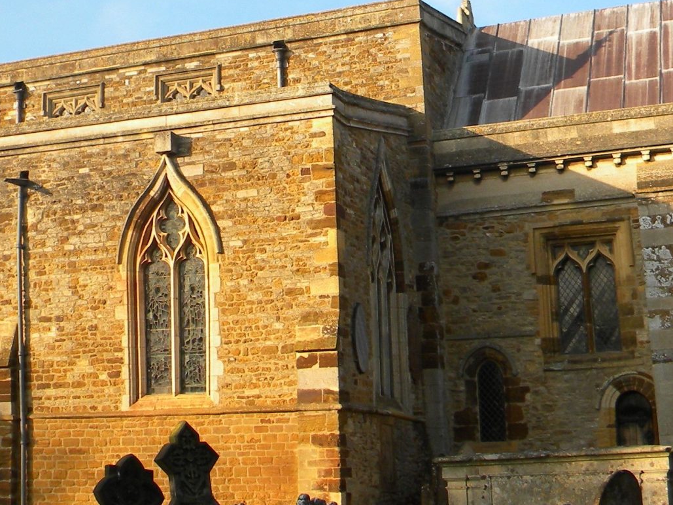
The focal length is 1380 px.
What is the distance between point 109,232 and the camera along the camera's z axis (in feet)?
70.4

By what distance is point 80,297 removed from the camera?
21467mm

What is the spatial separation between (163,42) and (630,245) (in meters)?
9.63

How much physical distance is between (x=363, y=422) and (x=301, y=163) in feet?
12.6

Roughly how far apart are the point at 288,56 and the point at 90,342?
7.31 m

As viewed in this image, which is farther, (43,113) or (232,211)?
(43,113)

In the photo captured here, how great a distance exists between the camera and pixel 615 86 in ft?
85.2

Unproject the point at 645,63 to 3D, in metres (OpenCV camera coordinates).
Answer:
(5.71, -3.55, 26.29)

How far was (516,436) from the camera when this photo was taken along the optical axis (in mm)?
22992

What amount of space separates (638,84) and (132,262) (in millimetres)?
10259

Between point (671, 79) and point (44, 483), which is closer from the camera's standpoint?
point (44, 483)

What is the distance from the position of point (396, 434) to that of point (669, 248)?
527 cm

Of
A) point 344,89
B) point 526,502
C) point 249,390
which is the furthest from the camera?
point 344,89

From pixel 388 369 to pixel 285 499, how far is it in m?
3.16

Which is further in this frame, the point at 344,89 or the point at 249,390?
the point at 344,89

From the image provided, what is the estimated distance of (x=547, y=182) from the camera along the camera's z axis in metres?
23.5

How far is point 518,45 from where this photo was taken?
90.8 ft

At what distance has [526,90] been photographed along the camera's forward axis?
86.5ft

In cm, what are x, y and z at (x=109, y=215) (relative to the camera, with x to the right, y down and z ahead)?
(-355, -57, 2149)

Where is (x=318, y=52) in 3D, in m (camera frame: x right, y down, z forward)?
(-0.32, -3.71, 25.50)

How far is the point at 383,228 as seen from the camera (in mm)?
22460

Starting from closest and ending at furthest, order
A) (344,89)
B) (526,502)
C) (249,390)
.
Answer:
(526,502), (249,390), (344,89)

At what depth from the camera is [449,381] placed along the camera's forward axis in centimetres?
2339
